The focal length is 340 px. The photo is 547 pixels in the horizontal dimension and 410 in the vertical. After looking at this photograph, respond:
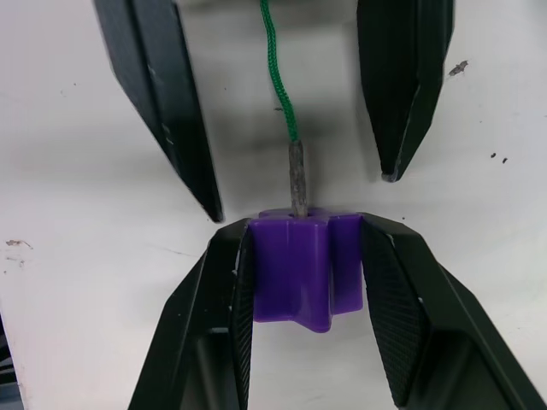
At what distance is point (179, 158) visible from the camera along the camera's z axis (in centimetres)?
7.4

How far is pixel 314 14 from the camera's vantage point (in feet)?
0.346

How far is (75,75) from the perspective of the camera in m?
0.102

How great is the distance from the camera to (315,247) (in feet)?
0.276

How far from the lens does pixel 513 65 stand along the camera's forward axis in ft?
0.372

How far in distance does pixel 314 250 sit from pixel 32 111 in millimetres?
95

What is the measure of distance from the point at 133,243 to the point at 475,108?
122mm

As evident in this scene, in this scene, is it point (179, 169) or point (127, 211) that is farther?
point (127, 211)

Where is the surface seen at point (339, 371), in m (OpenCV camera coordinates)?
(0.020, 0.049, 0.096)

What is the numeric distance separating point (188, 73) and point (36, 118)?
0.066 metres

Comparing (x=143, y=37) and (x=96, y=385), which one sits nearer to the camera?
(x=143, y=37)

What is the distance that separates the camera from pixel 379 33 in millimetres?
82

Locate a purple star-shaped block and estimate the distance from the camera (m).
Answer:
(299, 274), 0.087 m

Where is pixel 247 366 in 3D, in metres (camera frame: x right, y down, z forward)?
(-0.005, 0.037, 0.074)

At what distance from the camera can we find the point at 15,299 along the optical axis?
0.344 ft

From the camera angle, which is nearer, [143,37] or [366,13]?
[143,37]

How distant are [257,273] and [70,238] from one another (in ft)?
0.205

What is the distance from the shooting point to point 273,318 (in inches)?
3.56
